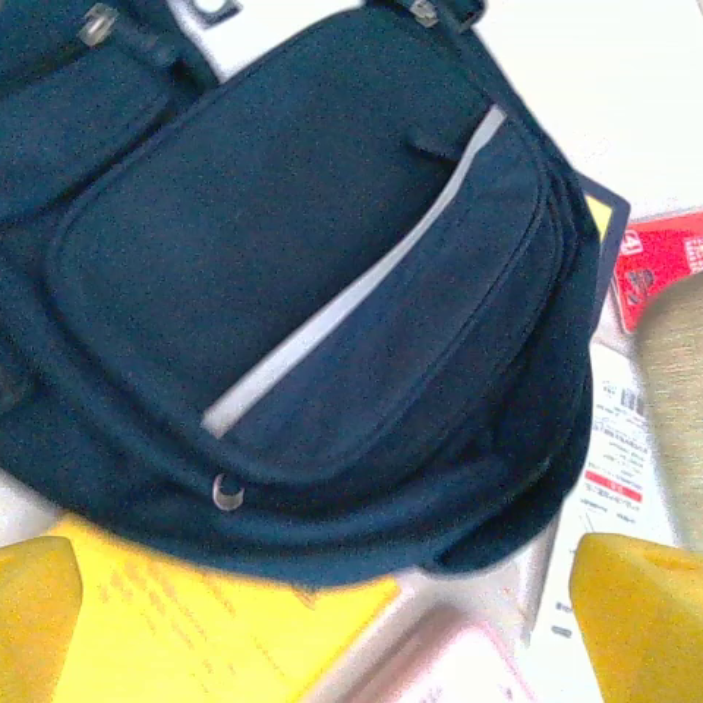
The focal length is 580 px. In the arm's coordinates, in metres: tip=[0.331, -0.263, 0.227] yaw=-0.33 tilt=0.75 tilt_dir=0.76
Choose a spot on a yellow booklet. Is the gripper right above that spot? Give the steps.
Yellow booklet: pixel (176, 630)
Where the gripper would land: (173, 508)
Offset right in the picture ≈ 0.010 m
Offset up in the picture ≈ -0.056 m
Picture right, in the arm's axes = (cos(yaw), sin(yaw)) = (cos(-0.33), sin(-0.33)) = (0.946, -0.324)
Picture up, in the arm's axes = (-sin(yaw), cos(yaw)) = (0.324, 0.946)
Move = offset right * picture right + offset up * picture up = 0.010 * (0.946, -0.324) + (-0.056) * (0.324, 0.946) = (-0.009, -0.056) m
New position = tip + move = (0.331, -0.263) + (-0.009, -0.056) = (0.322, -0.319) m
Length of the move = sqrt((-0.009)^2 + (-0.056)^2) = 0.057 m
Lined up (within 0.02 m)? 0.057 >= 0.02, so no
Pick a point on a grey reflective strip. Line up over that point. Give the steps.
Grey reflective strip: pixel (258, 381)
Where the gripper would land: (173, 508)
Offset right in the picture ≈ 0.026 m
Offset up in the picture ≈ 0.049 m
Picture right, in the arm's axes = (cos(yaw), sin(yaw)) = (cos(-0.33), sin(-0.33)) = (0.946, -0.324)
Picture up, in the arm's axes = (-sin(yaw), cos(yaw)) = (0.324, 0.946)
Move = offset right * picture right + offset up * picture up = 0.026 * (0.946, -0.324) + 0.049 * (0.324, 0.946) = (0.040, 0.038) m
New position = tip + move = (0.331, -0.263) + (0.040, 0.038) = (0.371, -0.225) m
Length of the move = sqrt(0.040^2 + 0.038^2) = 0.055 m
Already lined up (within 0.02 m)? 0.055 >= 0.02, so no
